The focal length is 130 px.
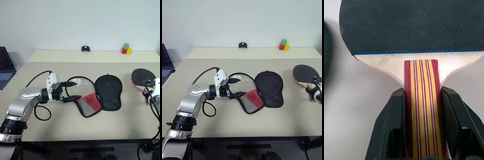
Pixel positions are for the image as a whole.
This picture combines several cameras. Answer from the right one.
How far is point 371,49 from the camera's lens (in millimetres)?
106

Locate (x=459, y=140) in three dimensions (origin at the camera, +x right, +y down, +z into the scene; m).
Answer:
(0.026, 0.029, 0.061)

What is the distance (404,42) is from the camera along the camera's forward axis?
10.6 cm

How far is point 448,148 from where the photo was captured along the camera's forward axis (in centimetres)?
7.0

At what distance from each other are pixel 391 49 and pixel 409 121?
58mm

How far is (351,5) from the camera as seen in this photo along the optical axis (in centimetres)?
11.3

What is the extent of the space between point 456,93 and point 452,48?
0.146 feet

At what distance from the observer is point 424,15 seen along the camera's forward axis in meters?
0.11

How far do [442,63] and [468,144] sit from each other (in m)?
0.06

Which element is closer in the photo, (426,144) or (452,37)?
(426,144)

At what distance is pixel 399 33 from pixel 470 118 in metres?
0.08

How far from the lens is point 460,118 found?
6.1 centimetres

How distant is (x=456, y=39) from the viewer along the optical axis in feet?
0.34

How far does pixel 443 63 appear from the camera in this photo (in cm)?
10.1

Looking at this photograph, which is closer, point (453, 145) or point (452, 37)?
point (453, 145)

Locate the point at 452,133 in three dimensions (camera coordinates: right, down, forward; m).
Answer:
(0.024, 0.027, 0.065)

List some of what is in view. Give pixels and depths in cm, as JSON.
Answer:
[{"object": "paddle", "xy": [420, 30], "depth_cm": 10.7}]
